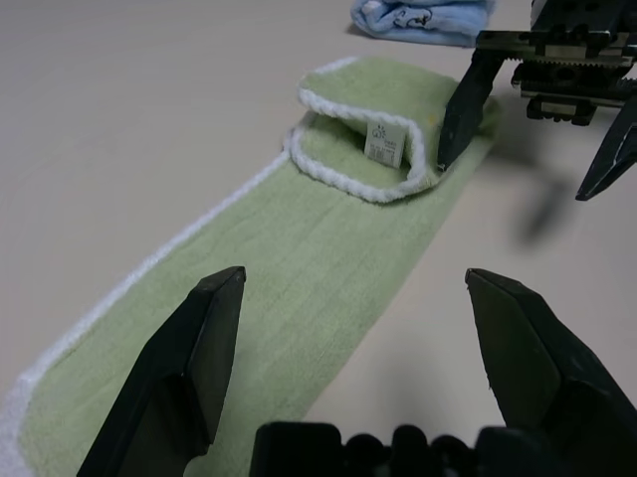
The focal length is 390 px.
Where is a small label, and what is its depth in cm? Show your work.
Pixel: (385, 143)
Endpoints: (365, 141), (403, 147)
Size in the image = sqrt((403 - 365)^2 + (147 - 141)^2) = 38 px
Physical size: about 2.6 cm
Distance from the camera = focal length * physical size / size in the image = 390 * 2.6 / 38 = 26.7 cm
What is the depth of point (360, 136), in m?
0.273
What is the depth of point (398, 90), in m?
0.272
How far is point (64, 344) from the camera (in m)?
0.187
